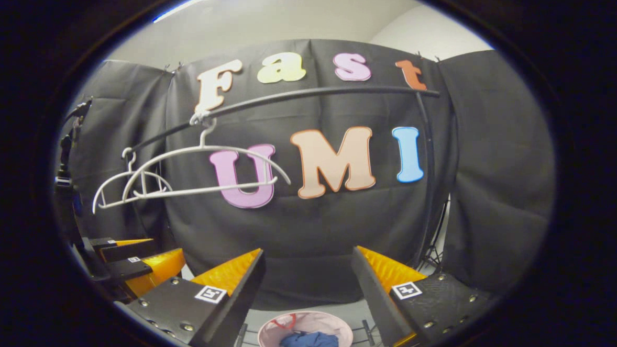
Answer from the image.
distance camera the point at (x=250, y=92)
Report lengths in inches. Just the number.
26.3

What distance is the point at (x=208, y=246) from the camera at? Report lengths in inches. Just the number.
25.7

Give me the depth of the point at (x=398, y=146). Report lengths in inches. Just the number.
27.8

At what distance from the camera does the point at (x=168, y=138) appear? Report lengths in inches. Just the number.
24.6

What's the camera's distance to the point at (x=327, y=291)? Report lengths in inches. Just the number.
28.8

